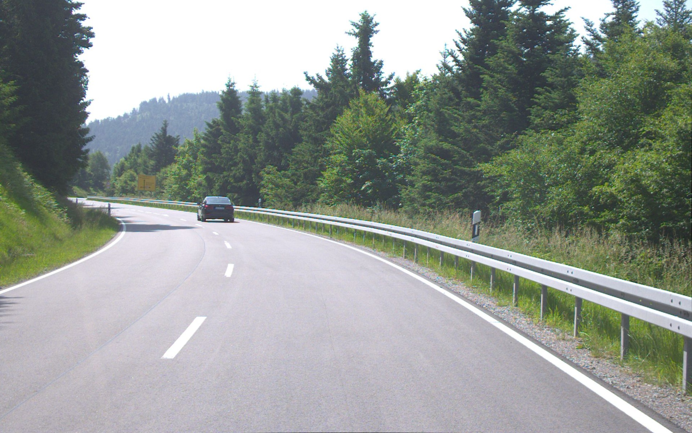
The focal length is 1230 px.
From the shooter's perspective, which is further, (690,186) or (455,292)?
(690,186)

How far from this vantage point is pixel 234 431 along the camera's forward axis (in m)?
8.07

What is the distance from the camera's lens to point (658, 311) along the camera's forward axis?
35.5 feet

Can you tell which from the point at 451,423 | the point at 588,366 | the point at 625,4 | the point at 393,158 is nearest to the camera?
the point at 451,423

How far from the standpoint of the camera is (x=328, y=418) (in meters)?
8.53

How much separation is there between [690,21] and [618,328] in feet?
107

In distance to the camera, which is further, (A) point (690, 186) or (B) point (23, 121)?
(B) point (23, 121)

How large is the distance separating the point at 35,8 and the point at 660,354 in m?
53.6

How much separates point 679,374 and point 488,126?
41140mm

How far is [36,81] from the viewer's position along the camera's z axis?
203 ft

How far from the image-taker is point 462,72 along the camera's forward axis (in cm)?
6031

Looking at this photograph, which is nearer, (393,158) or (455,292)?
(455,292)

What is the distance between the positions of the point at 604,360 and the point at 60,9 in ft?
178

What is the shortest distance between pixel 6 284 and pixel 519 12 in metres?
41.0

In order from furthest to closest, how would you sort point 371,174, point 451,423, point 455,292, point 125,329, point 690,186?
1. point 371,174
2. point 690,186
3. point 455,292
4. point 125,329
5. point 451,423

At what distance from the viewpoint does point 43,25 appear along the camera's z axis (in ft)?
201

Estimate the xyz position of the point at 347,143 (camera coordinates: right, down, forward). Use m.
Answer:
(0.21, -4.01, 72.21)

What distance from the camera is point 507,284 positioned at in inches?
783

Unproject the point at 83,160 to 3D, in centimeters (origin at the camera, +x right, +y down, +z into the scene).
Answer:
(-1599, -319, 7593)

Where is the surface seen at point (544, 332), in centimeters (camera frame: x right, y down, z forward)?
(236, 140, 1449)

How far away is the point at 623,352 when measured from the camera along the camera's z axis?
12.3 metres

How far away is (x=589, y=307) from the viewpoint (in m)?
13.8

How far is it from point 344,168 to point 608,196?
39973 mm
